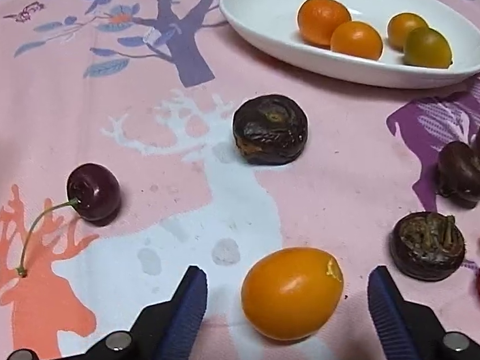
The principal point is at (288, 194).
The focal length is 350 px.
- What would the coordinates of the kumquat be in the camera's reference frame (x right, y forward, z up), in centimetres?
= (0.2, 11.6, -3.6)
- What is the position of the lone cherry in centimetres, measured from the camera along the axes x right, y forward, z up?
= (-9.2, 14.9, -0.2)
